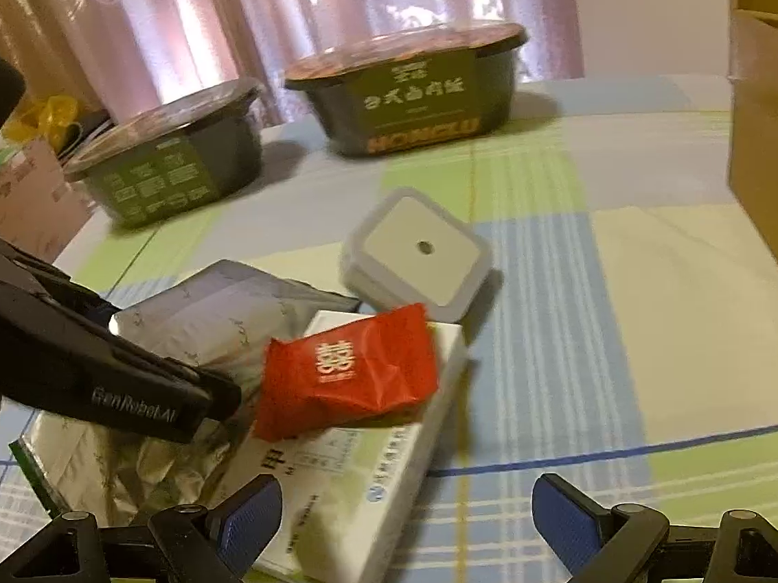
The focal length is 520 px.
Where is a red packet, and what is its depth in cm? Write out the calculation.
Location: (349, 368)
Opposite edges: (261, 388), (437, 355)
Span in pixels = √((437 - 261)² + (388 - 355)²) = 179 px
Real span ≈ 6.9 cm
Distance = focal length × real span / span in pixels = 520 × 6.9 / 179 = 20.0 cm
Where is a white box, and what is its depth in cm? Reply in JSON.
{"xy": [362, 488], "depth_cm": 17.3}
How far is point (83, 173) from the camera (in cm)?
37.1
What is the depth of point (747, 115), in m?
0.230
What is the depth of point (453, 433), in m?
0.211
